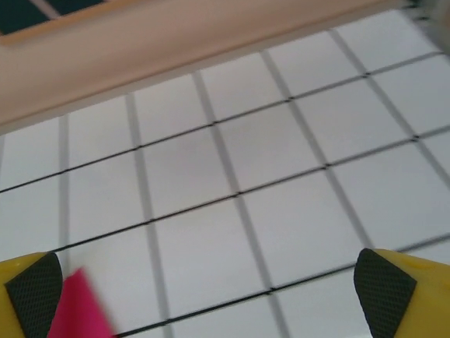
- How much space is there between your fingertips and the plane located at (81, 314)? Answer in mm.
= 266
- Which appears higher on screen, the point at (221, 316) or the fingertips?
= the fingertips
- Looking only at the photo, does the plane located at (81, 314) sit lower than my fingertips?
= yes
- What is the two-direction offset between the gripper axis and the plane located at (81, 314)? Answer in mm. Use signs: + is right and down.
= (-119, 200)
